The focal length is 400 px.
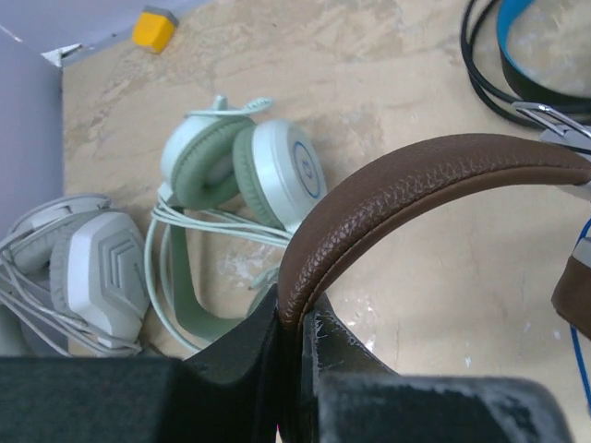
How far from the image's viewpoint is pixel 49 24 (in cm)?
55.2

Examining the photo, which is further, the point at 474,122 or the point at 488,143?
the point at 474,122

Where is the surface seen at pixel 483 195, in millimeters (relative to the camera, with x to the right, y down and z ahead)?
(166, -23, 339)

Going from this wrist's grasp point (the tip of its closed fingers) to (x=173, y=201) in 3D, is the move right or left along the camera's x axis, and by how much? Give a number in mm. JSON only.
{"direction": "left", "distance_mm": 116}

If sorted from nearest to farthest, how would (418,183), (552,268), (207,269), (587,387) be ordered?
(418,183) → (587,387) → (552,268) → (207,269)

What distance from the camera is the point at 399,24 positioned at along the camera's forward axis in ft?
1.339

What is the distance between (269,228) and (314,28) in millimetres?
257

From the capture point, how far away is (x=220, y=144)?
1.096ft

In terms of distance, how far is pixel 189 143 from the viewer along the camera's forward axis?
33.4cm

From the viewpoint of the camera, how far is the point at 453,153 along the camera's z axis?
98 mm

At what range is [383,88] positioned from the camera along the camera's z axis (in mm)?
397

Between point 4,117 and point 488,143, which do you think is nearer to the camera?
point 488,143

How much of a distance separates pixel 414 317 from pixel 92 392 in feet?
1.091

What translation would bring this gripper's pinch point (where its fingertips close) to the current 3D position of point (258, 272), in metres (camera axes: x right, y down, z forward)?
(-0.039, 0.024, 0.248)

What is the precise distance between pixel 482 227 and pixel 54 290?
375 mm

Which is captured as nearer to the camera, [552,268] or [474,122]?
[552,268]

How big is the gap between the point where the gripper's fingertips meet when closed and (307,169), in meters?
0.207

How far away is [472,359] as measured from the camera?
1.025 feet

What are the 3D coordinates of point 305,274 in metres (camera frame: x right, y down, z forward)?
(0.003, 0.014, 0.102)

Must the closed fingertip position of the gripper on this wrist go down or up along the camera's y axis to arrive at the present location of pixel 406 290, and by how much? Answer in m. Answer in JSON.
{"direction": "down", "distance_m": 0.034}

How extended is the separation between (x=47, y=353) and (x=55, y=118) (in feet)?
1.101

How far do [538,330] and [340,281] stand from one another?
0.553 ft

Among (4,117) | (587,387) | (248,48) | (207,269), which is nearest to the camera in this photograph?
(587,387)

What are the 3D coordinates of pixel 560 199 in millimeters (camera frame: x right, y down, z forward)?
(222, -18, 317)

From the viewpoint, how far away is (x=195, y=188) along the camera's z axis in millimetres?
350

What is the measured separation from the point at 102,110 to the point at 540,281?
534 millimetres

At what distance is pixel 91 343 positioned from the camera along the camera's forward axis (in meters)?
0.366
